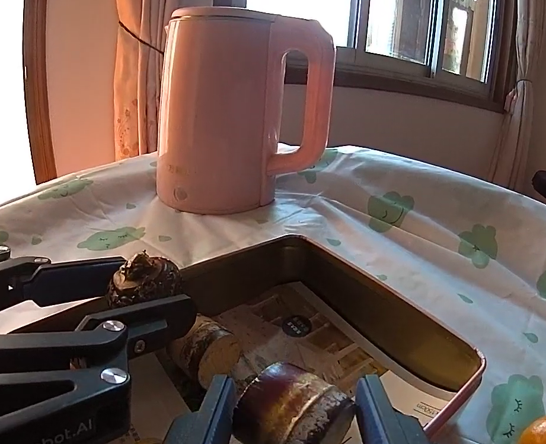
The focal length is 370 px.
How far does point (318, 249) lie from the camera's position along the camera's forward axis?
0.228 m

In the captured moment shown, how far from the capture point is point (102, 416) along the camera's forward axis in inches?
2.86

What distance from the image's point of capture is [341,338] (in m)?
0.210

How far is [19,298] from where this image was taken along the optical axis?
127mm

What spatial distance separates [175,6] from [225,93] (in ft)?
2.185

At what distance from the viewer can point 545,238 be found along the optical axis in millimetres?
280

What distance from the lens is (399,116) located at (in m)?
1.483

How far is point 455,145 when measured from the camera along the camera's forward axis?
1736mm

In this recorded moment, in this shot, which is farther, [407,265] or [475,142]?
[475,142]

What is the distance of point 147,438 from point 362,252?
0.228 metres

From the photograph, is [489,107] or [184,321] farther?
[489,107]

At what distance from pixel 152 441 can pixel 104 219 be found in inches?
10.77

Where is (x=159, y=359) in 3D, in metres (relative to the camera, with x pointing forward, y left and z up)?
(0.189, 0.066, -0.076)

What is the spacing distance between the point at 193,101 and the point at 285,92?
3.025 feet

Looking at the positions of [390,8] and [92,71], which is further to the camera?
[390,8]

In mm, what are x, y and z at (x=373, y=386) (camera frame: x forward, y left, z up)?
(96, -30, -48)

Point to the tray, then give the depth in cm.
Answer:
[384,309], 19.2 cm

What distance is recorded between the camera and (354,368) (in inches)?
7.45
